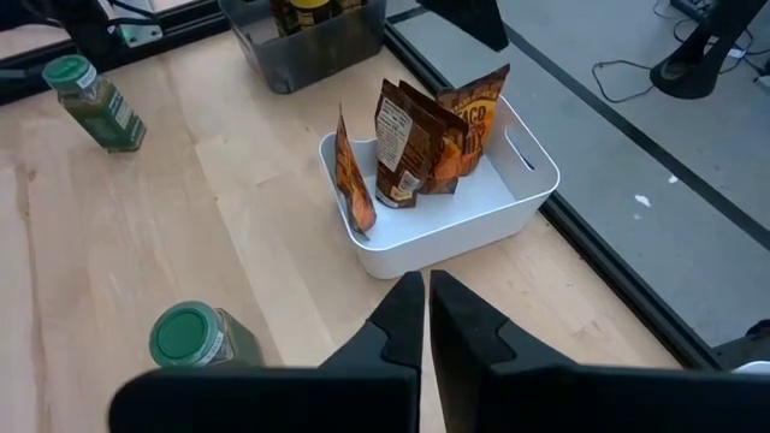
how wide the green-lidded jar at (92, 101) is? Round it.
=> Looks like 6 cm.
